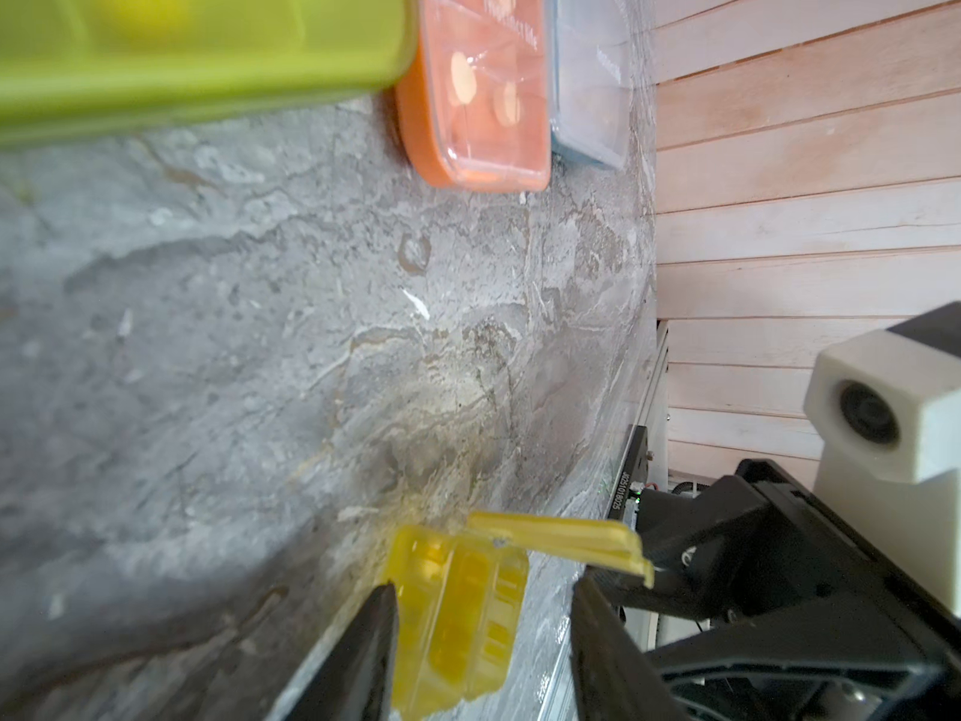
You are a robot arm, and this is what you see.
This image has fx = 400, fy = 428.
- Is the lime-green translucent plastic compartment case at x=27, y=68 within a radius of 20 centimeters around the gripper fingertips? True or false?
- True
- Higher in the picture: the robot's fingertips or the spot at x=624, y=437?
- The spot at x=624, y=437
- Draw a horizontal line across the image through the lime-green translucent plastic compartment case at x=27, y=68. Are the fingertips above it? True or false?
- False
